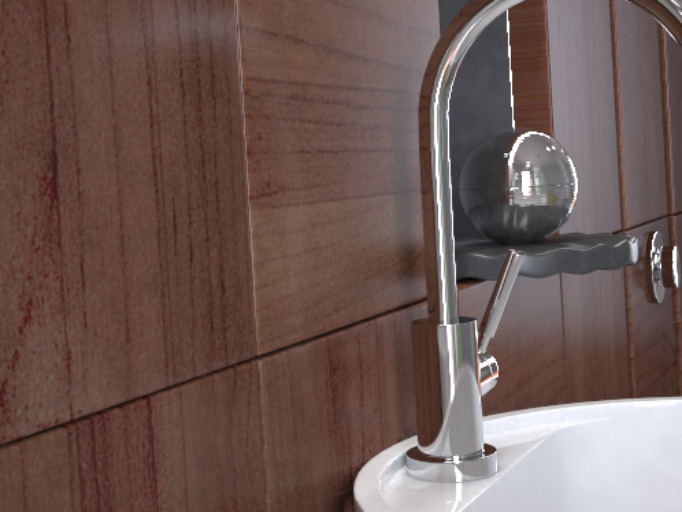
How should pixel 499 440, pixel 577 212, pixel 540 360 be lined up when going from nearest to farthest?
pixel 499 440, pixel 540 360, pixel 577 212

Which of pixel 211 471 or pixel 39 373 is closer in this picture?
pixel 39 373

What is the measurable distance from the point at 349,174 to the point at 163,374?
0.78 feet

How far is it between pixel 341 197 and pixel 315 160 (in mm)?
41

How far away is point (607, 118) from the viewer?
4.72 ft

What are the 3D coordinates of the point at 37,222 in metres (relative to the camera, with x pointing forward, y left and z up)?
(0.48, 0.12, 0.01)

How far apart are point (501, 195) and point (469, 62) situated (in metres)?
0.27

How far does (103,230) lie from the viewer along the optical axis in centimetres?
52

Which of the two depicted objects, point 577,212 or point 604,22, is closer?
point 577,212

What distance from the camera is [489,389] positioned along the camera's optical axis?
797 millimetres

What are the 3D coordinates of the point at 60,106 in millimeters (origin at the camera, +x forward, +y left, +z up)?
(494, 115, 61)

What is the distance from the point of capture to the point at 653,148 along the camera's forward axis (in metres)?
1.69

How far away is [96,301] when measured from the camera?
514 mm

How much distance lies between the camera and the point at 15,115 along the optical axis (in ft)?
1.54

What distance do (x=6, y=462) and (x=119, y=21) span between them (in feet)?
0.65

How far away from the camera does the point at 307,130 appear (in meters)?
0.70

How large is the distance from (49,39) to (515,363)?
66cm

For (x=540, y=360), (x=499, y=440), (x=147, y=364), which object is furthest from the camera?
(x=540, y=360)

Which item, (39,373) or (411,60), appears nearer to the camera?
(39,373)

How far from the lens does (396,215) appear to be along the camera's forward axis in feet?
2.70

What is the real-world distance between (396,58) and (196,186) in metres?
0.28

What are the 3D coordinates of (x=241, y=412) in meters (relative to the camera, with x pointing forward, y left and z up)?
(0.62, 0.05, -0.08)

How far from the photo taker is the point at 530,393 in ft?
3.63
